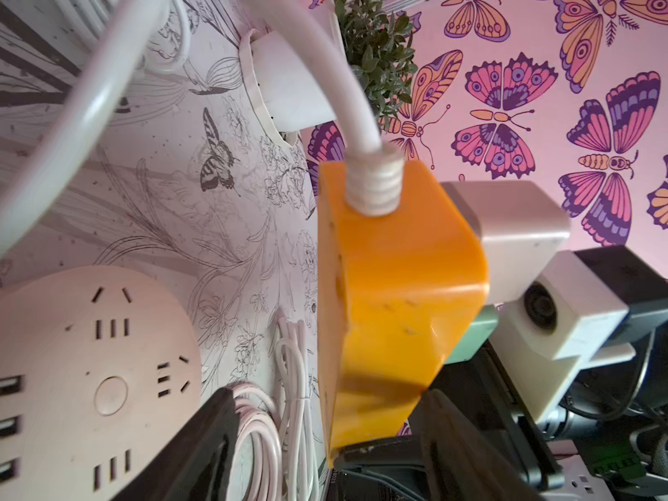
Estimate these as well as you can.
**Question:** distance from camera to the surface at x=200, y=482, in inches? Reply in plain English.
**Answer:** Seen from the camera, the surface at x=200, y=482 lies at a depth of 3.0 inches.

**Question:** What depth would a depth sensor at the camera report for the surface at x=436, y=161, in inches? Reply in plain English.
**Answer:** The surface at x=436, y=161 sits 24.0 inches from the camera.

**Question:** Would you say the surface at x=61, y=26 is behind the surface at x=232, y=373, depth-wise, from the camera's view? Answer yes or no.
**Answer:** no

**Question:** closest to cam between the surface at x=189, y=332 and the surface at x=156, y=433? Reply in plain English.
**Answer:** Between the surface at x=189, y=332 and the surface at x=156, y=433, the one that comes first in depth is the surface at x=156, y=433.

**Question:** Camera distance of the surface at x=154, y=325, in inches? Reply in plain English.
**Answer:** The photo places the surface at x=154, y=325 at a depth of 5.7 inches.

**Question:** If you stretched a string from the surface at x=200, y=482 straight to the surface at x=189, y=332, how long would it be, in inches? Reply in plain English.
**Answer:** In the real scene, the surface at x=200, y=482 and the surface at x=189, y=332 are separated by 4.1 inches, point to point.

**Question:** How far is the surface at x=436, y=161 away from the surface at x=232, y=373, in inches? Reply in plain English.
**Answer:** The Euclidean distance from the surface at x=436, y=161 to the surface at x=232, y=373 measures 21.9 inches.

